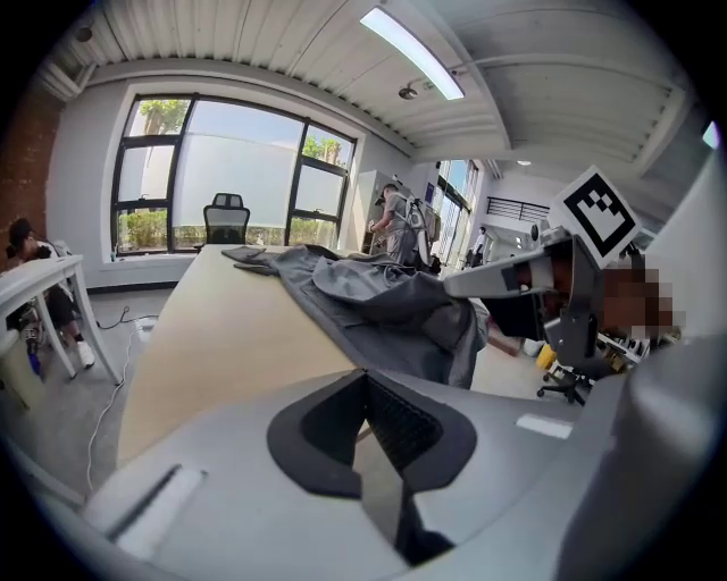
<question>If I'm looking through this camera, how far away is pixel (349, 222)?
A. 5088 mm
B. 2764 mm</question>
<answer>B</answer>
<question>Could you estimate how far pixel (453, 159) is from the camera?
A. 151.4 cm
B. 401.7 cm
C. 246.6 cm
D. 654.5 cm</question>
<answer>C</answer>
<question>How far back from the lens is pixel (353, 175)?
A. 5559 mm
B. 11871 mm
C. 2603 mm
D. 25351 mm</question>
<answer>C</answer>
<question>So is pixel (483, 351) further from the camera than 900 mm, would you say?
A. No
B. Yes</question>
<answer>B</answer>
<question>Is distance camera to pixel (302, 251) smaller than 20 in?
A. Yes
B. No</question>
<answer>B</answer>
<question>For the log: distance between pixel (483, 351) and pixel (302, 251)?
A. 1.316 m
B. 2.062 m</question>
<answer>B</answer>
